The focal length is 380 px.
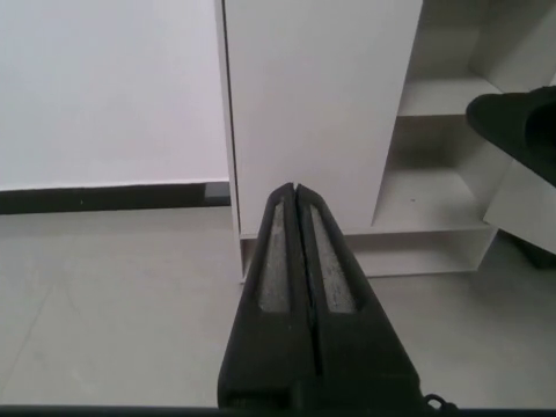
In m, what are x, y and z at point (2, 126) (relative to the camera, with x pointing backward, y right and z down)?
(-0.748, -0.560, -0.166)

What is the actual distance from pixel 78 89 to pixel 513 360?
3.068 feet

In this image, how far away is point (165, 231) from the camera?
83.8 cm

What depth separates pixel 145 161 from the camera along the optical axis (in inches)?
32.62

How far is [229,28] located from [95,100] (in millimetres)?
426

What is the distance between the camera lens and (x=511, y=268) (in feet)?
2.633

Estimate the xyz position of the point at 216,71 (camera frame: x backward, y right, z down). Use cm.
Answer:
(-71.8, -11.8, -26.1)

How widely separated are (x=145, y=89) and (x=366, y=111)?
443 mm

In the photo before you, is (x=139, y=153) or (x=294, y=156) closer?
(x=294, y=156)

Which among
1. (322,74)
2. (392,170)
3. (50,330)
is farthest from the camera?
(392,170)

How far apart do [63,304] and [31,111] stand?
38.5 centimetres

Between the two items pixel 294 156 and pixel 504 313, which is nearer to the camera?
pixel 294 156

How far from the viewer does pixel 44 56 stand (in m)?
0.678

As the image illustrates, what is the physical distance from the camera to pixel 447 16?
0.695m

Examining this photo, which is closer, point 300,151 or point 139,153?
point 300,151

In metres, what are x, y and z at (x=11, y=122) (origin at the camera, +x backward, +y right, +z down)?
(-0.745, -0.541, -0.175)

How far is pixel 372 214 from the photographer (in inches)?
25.71

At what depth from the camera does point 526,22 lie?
58.7 cm

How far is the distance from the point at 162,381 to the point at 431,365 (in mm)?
448

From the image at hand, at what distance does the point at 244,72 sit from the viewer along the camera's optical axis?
0.473m

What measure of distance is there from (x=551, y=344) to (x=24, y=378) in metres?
0.906

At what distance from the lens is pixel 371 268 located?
2.521 feet

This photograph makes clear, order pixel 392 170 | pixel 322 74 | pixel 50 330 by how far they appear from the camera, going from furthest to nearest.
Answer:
pixel 392 170
pixel 50 330
pixel 322 74
